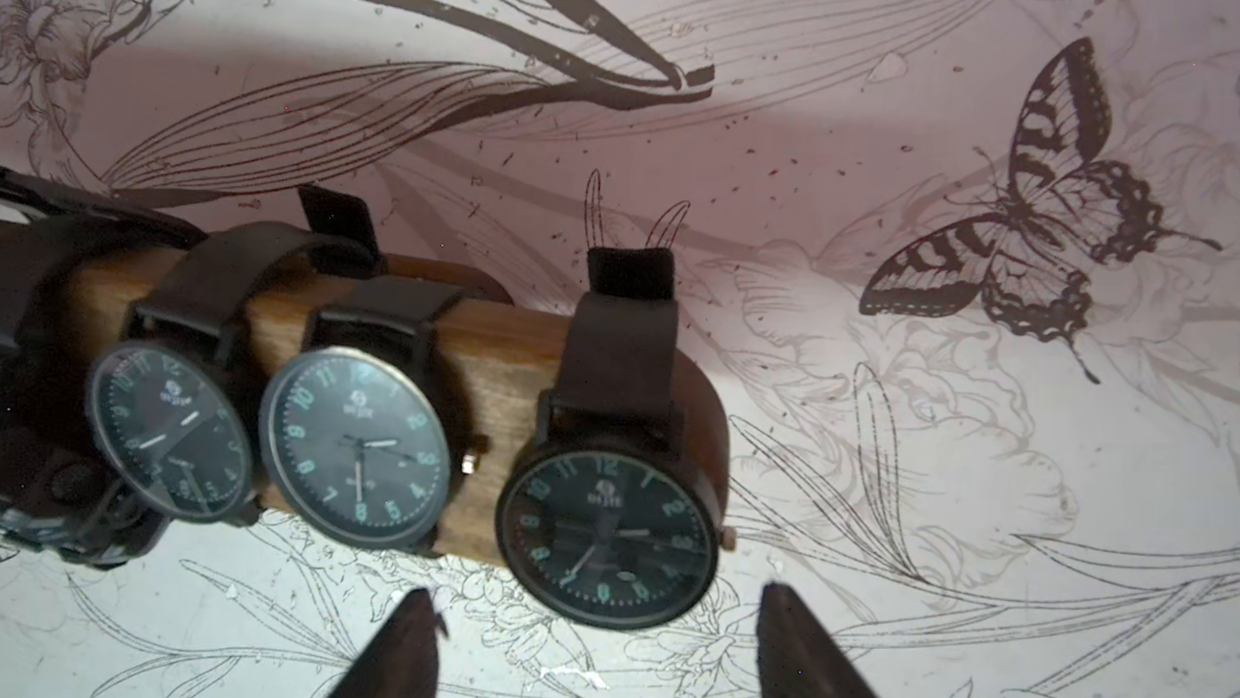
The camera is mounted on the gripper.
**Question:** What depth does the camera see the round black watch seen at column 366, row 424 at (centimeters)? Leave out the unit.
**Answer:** 11.4

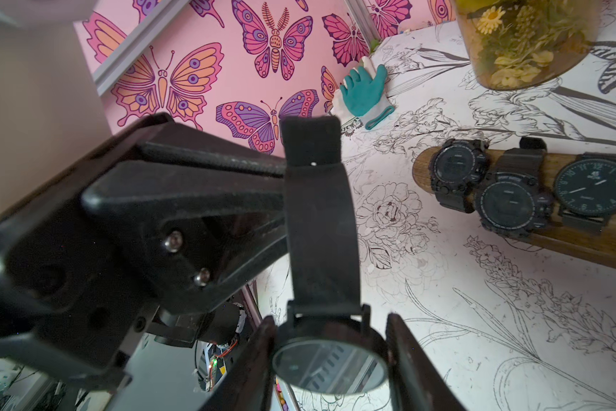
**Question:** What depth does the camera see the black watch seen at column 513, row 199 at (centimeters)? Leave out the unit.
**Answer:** 19.3

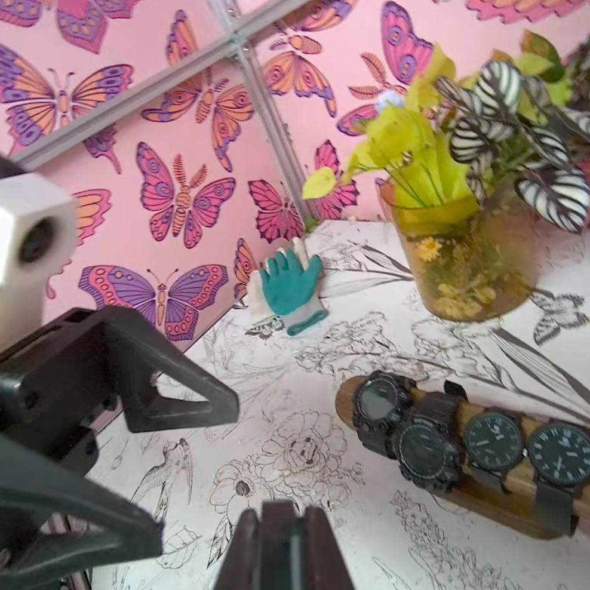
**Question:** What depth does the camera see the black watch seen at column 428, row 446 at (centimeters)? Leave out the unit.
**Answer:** 31.0

